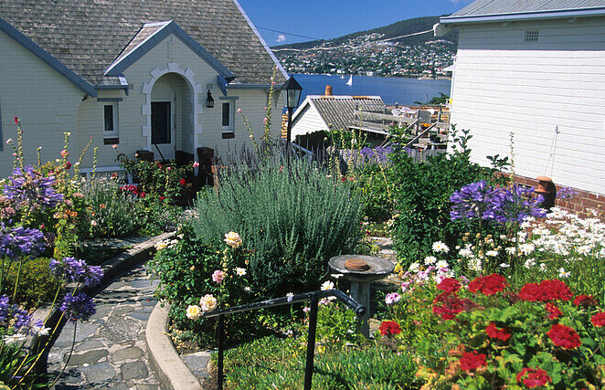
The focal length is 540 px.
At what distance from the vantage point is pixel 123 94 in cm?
1367

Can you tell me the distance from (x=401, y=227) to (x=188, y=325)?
2.85 metres

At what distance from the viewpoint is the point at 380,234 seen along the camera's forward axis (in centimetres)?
863

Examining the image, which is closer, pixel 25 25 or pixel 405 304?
pixel 405 304

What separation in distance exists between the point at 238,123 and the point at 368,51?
180 ft

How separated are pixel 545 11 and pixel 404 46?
4986cm

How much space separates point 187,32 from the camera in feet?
52.9

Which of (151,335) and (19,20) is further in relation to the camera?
(19,20)

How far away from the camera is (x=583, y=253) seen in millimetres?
5570

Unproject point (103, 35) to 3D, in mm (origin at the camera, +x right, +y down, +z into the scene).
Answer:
(-5361, -4294, 14365)

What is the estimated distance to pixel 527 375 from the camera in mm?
2125

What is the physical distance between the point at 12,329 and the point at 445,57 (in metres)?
59.8

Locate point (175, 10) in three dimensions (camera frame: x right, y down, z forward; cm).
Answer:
(-391, -560, 1648)

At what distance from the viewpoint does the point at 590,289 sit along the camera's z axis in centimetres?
448

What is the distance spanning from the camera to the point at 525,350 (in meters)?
2.33

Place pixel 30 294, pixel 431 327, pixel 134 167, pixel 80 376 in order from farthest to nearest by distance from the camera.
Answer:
pixel 134 167, pixel 30 294, pixel 80 376, pixel 431 327

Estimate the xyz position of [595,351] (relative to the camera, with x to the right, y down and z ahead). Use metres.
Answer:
(1.39, 0.75, 2.70)

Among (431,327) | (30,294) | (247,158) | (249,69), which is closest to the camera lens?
(431,327)

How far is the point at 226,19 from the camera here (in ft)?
56.5

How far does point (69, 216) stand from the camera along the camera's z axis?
741cm

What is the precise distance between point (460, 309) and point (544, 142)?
9317mm

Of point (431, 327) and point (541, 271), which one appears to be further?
point (541, 271)

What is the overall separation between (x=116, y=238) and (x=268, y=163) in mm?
3064
